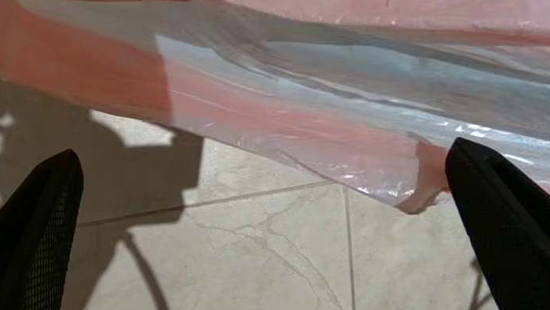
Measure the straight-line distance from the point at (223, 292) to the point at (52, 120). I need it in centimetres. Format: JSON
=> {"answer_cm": 17.8}
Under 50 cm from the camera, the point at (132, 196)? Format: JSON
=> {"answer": true}
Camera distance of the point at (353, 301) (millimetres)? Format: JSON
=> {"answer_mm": 417}
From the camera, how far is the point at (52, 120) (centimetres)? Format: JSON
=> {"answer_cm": 33.6}
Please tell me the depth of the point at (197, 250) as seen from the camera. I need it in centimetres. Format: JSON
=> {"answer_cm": 37.4}
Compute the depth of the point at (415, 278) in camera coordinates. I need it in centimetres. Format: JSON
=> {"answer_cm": 43.1}
